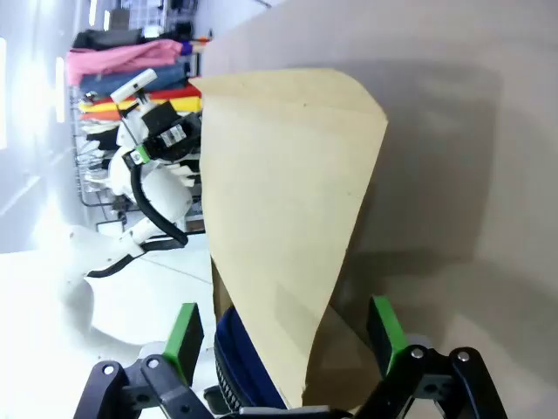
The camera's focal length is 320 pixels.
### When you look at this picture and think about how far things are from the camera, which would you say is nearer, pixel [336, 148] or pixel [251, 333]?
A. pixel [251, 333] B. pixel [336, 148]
B

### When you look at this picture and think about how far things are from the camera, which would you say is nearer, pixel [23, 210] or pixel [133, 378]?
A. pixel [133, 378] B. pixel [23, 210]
A

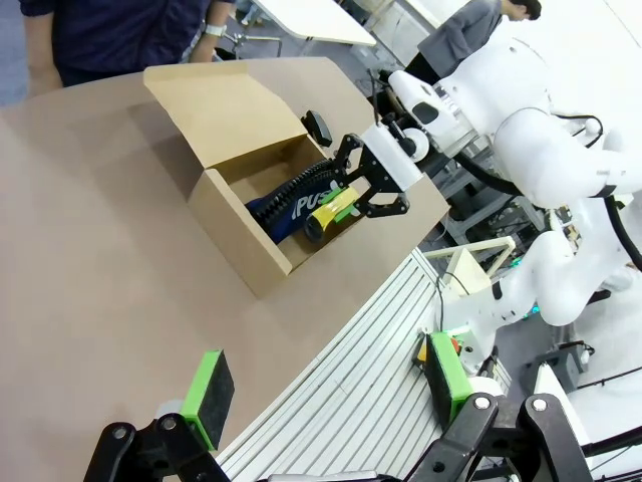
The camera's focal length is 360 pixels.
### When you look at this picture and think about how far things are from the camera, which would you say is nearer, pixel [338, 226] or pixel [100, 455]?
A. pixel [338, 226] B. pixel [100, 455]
B

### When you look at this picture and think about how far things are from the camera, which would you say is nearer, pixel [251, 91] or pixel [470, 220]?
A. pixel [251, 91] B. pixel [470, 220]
A

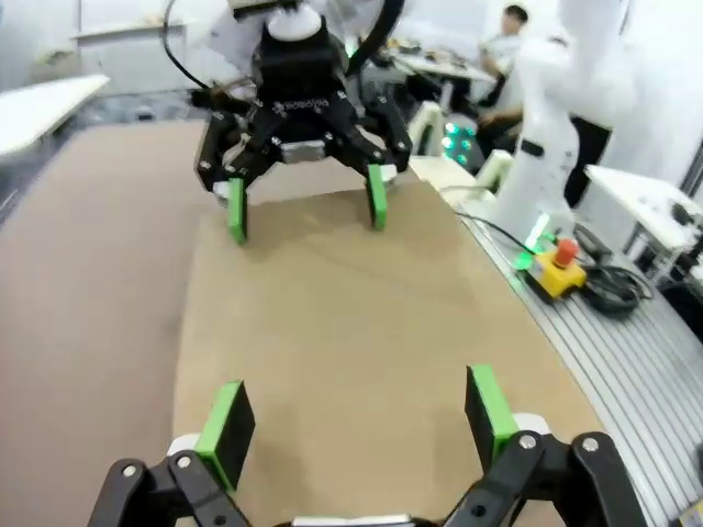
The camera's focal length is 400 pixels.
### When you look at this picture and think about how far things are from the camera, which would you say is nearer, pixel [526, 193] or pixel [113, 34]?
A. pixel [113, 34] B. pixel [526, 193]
B

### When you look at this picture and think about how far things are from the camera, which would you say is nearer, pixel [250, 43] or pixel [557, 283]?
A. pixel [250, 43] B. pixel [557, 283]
A

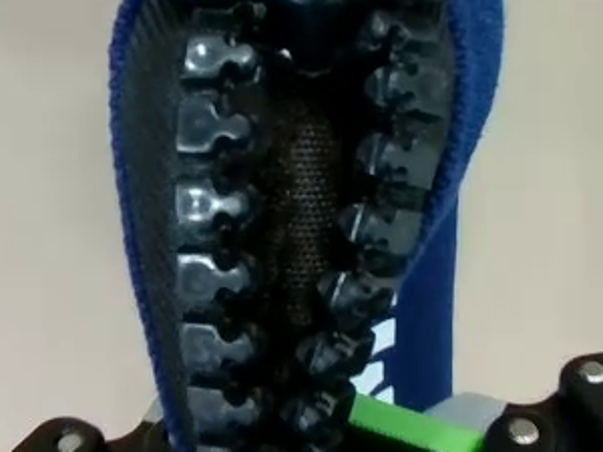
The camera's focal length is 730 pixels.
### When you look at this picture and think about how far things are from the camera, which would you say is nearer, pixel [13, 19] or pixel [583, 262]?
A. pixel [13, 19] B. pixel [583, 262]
A

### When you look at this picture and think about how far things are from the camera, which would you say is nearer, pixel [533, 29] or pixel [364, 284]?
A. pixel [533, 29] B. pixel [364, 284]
B

